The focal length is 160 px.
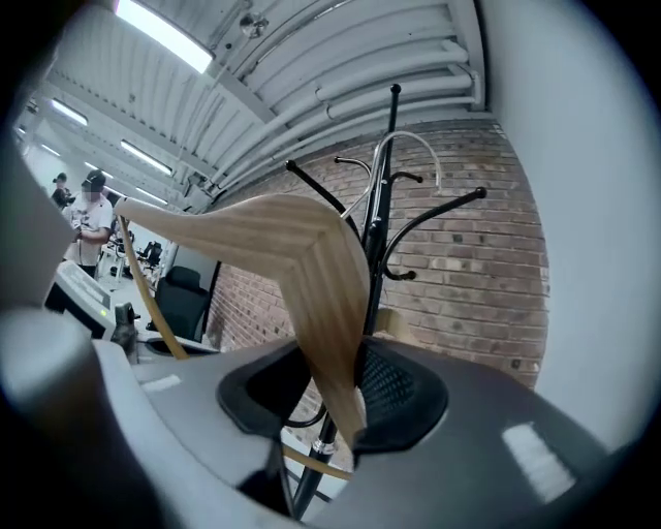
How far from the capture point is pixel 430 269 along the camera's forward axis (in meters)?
0.573

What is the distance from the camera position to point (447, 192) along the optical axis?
0.604 m

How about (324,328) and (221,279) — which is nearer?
(324,328)

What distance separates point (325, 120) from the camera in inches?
36.77

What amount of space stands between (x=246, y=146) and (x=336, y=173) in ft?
3.591

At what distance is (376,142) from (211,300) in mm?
2342

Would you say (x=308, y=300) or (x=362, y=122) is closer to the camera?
(x=308, y=300)

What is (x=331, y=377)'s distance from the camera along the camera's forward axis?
8.7 cm

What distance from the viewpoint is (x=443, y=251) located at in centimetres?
56.0

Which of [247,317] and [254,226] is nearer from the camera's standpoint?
[254,226]

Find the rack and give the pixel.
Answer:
(381,228)

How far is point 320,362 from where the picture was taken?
0.282ft

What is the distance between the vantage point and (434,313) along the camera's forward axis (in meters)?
0.520

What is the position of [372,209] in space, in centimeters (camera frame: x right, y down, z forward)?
(7.7, -10.3, 28.9)

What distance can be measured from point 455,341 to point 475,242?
0.395 m

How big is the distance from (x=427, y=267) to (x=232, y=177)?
99.36 inches

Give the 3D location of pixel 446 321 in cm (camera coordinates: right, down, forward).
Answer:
(42.5, 22.3, 48.6)

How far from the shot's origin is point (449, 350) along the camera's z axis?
44.8 centimetres
